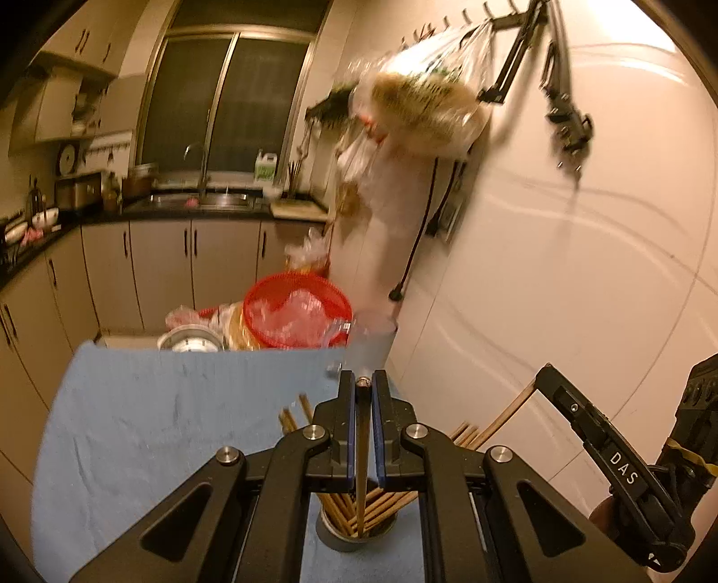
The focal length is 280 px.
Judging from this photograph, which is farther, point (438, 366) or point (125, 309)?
point (125, 309)

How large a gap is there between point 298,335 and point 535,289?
555 mm

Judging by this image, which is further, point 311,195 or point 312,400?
point 311,195

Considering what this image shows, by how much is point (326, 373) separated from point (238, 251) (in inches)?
39.86

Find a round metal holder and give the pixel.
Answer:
(355, 534)

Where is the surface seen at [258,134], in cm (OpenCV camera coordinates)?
(-67.0, -116.4, 150.2)

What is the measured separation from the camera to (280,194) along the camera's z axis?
5.033ft

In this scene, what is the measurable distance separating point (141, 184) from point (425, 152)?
164.6cm

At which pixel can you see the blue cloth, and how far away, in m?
(157, 417), 0.328 m

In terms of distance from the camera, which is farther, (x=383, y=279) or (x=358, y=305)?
(x=358, y=305)

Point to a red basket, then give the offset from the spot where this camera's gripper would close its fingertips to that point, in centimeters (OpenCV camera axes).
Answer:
(296, 310), offset (-17.2, -2.8, 63.0)

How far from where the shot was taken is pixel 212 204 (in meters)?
1.220

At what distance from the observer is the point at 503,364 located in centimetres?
42.1

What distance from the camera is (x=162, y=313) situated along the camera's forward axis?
1.283m

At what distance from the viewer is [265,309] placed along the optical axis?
2.367 feet

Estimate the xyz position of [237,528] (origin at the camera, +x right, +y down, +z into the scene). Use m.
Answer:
(-0.032, 0.058, 0.049)

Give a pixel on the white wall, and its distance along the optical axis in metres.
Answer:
(561, 292), 0.321 metres

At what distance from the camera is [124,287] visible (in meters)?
1.114

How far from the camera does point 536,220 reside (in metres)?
0.352

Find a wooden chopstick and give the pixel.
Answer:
(360, 467)

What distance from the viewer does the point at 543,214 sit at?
339 millimetres

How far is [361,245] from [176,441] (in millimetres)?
826
